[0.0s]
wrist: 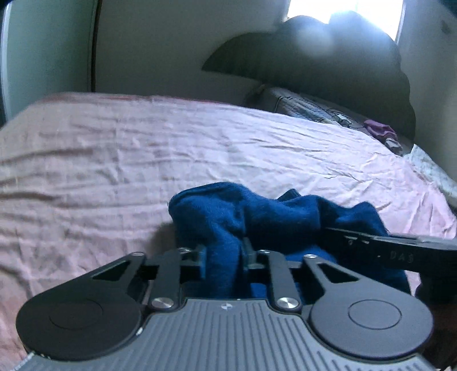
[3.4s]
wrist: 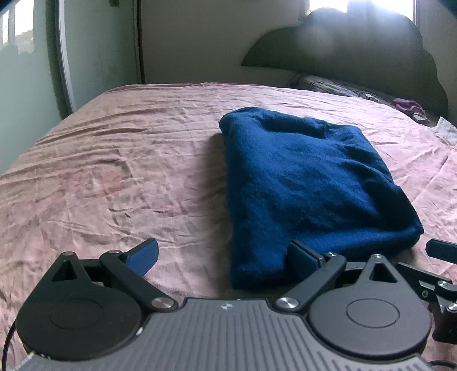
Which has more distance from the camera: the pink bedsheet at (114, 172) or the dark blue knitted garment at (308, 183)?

pink bedsheet

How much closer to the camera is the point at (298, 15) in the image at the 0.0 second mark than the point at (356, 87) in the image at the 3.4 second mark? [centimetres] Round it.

16

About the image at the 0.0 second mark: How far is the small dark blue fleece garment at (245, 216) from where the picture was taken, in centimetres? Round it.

16

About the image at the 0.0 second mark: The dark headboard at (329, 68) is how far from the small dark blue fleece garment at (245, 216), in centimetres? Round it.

152

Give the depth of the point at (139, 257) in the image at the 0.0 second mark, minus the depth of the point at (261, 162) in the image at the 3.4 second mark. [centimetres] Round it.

-11

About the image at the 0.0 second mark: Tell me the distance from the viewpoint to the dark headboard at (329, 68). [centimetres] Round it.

118

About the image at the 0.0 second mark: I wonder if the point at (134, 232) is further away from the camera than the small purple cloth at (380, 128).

no

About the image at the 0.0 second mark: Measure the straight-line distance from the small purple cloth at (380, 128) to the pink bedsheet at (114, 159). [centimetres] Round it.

128

